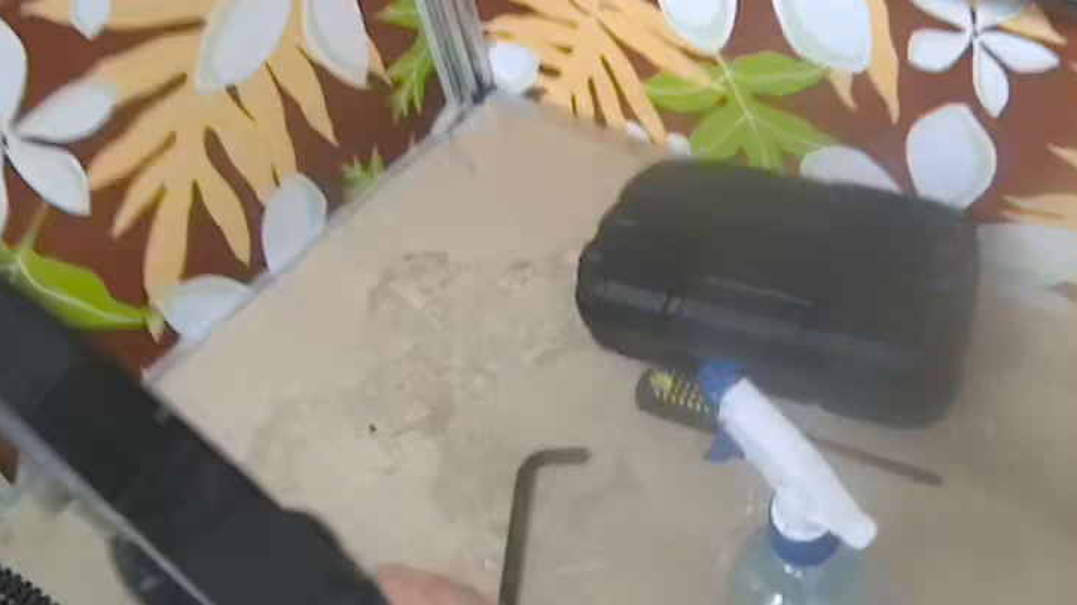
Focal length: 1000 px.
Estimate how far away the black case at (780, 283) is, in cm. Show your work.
True size: about 24.4 cm
Opposite edges: (590, 241), (969, 326)
Apparent size = sqrt((969 - 590)^2 + (326 - 241)^2) = 388 px
Distance from the camera = focal length * true size / apparent size = 1000 * 24.4 / 388 = 62.9 cm
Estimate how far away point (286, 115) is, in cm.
83.5
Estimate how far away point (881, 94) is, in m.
0.70
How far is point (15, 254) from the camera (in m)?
0.69
